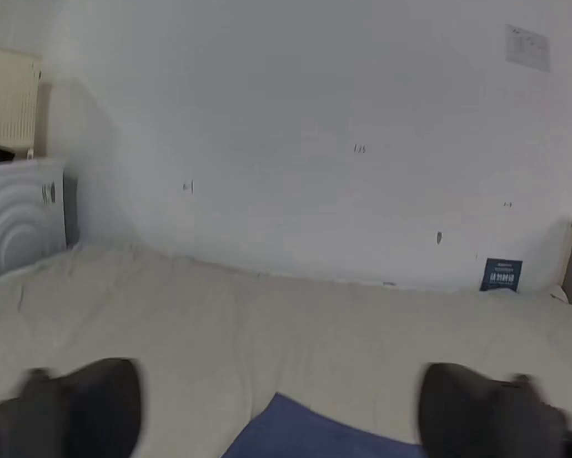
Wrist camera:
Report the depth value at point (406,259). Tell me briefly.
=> It's 112.0 cm away.
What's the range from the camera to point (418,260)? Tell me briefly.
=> The depth is 111.3 cm.
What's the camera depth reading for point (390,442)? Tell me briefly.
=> It's roughly 40.0 cm from the lens.
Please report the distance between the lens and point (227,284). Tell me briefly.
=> Roughly 94.9 cm.
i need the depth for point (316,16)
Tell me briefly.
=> About 98.3 cm from the camera.
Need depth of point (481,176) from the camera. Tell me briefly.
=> It's 101.8 cm away.
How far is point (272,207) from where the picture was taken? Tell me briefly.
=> Somewhere near 116.0 cm.
